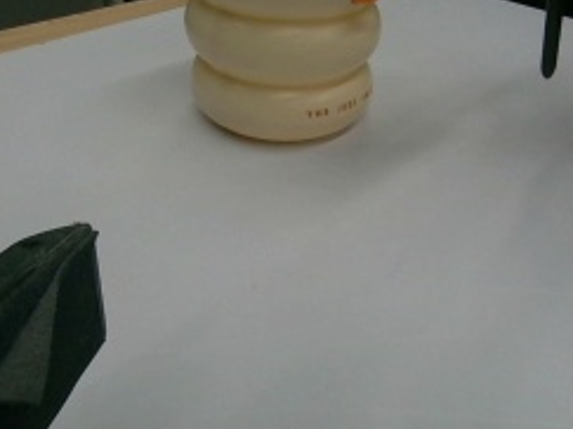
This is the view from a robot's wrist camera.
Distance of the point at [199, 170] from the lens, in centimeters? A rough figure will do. 25
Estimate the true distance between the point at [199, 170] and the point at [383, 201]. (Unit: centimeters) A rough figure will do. 9
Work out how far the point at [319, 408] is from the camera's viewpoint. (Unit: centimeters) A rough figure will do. 16
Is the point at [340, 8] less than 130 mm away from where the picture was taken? No
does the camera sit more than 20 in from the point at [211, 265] No
